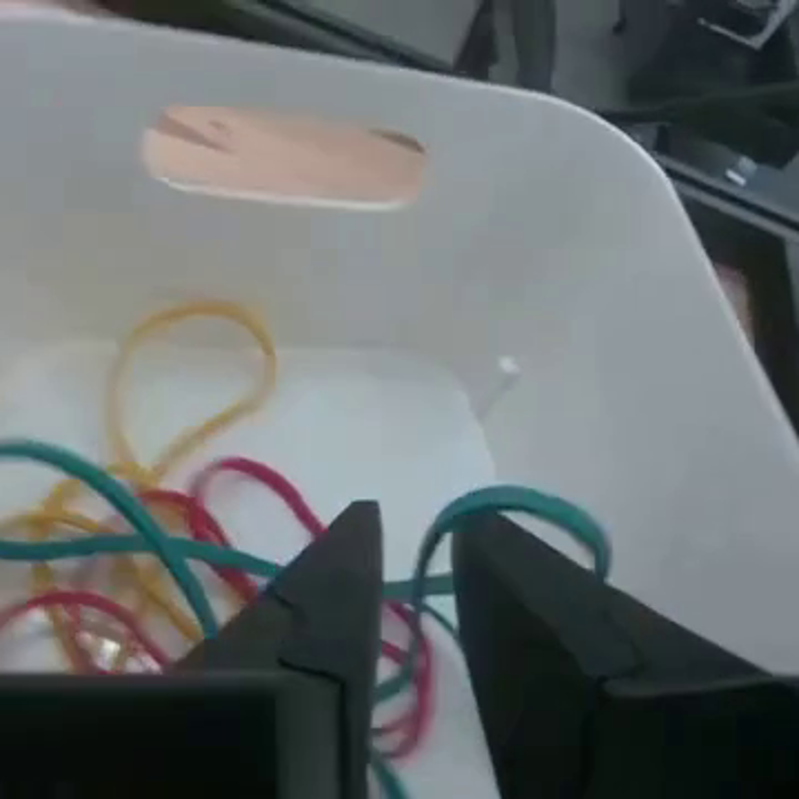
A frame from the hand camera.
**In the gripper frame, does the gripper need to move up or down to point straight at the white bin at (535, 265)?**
Up

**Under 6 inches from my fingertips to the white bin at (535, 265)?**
Yes

